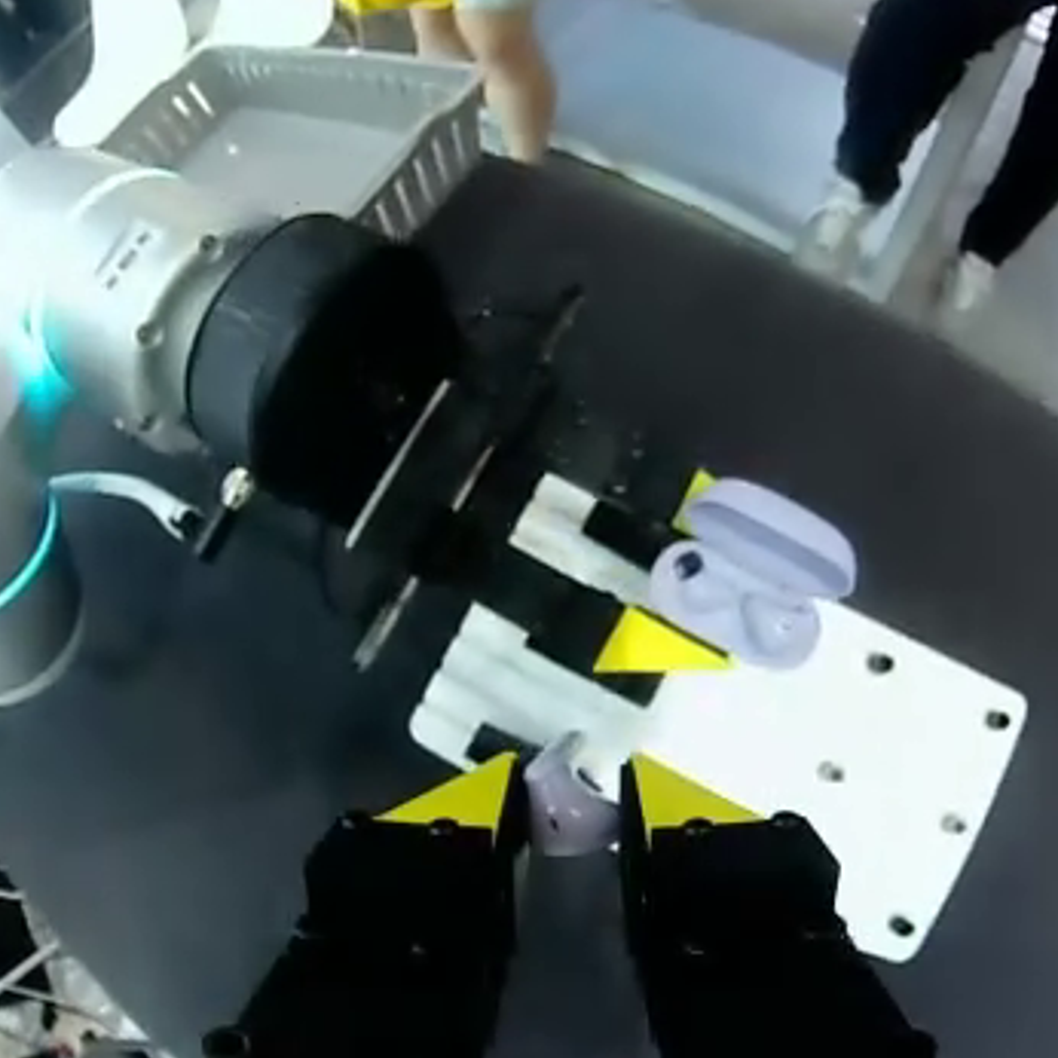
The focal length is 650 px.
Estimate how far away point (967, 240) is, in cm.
108.1
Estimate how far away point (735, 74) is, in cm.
131.6
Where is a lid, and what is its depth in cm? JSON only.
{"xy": [741, 518], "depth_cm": 16.0}
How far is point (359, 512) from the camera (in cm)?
17.2
